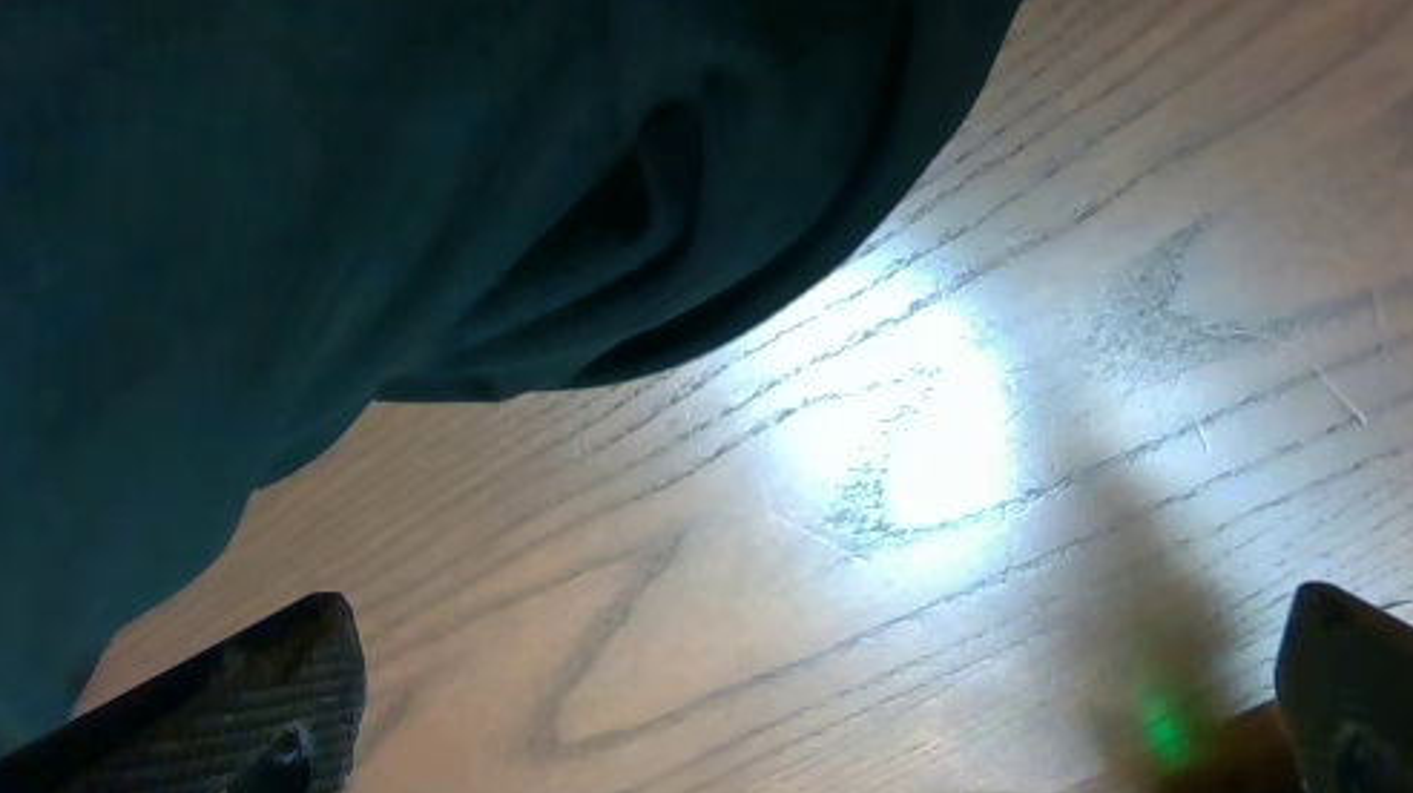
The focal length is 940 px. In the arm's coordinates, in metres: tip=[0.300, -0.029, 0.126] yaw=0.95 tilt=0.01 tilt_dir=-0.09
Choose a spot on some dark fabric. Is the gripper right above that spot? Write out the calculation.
Dark fabric: at (455, 93)
Where the gripper would land: (812, 226)
Gap right in the image: about -0.077 m
Gap up in the image: about 0.032 m
Image right, in the arm's axes = (cos(yaw), sin(yaw)) = (cos(0.95), sin(0.95)) = (0.582, 0.813)
Image up, in the arm's axes = (-sin(yaw), cos(yaw)) = (-0.813, 0.582)
Move = gap right * image right + gap up * image up = -0.077 * (0.582, 0.813) + 0.032 * (-0.813, 0.582) = (-0.071, -0.044) m
New position = tip + move = (0.300, -0.029) + (-0.071, -0.044) = (0.229, -0.073) m
Distance to move = sqrt((-0.071)^2 + (-0.044)^2) = 0.084 m
Lined up (within 0.02 m)? 0.084 >= 0.02, so no
